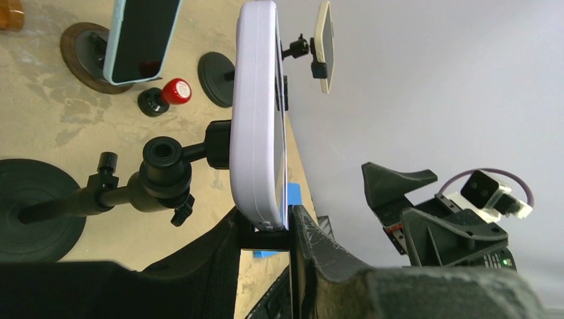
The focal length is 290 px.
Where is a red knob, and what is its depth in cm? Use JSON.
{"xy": [177, 90], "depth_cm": 38.2}
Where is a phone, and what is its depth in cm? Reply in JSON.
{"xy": [143, 19], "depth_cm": 30.1}
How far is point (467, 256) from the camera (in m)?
0.29
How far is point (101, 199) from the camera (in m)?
0.21
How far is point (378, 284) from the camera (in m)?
0.03
